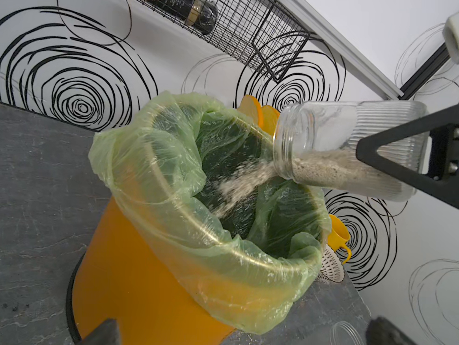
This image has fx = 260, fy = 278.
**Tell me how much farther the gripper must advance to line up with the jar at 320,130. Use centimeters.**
17.3 centimeters

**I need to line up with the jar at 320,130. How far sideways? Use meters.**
0.071 meters right

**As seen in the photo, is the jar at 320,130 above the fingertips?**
yes

